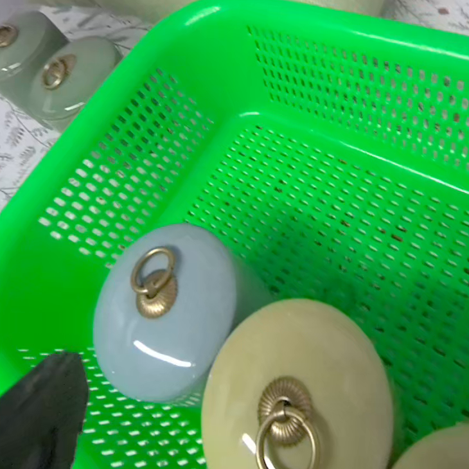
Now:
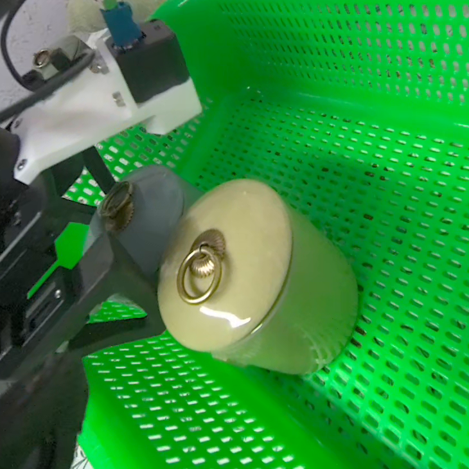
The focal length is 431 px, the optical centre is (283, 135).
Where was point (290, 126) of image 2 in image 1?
[300, 164]
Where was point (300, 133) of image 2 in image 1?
[316, 176]
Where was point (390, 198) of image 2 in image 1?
[420, 268]
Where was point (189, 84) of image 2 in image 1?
moved
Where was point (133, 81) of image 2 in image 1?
moved
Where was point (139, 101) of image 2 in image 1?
moved
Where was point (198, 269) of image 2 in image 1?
moved
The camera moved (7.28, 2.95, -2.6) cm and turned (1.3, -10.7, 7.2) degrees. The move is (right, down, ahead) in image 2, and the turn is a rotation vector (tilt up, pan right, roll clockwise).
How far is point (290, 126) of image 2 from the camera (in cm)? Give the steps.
In image 1: (300, 164)
Lens distortion: small
Without the rotation = (300, 164) rotated by (-1.3, 10.7, -7.2) degrees = (386, 167)
Shift in x = 386 - 290 = 96 px
Pixels from centre = 386 - 283 = 103 px
Depth = (focal length * move right - pixels from centre * move ahead) / shift = (431 * 7.28 - 103 * (-2.6)) / 96 = (3137.68 - (-267.8)) / 96 = 3405.48 / 96 = 35.5 cm
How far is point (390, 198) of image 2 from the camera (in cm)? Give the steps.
In image 1: (420, 268)
Lens distortion: small, but non-square pixels can throw off triangulation
Estimated depth ~ 27.9 cm
